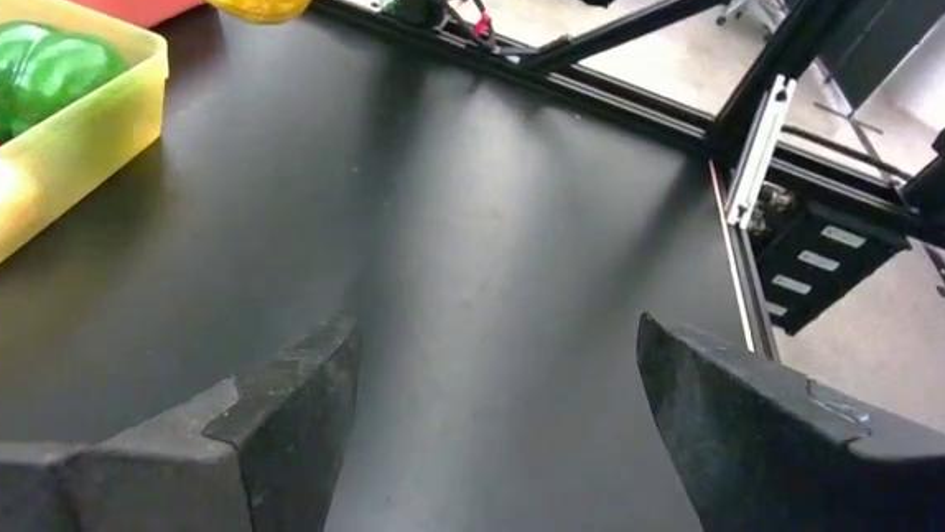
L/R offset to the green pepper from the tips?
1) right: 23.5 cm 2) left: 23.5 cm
2
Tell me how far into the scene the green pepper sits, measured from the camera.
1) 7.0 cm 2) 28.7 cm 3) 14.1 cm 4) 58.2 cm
2
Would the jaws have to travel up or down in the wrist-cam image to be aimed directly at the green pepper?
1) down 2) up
2
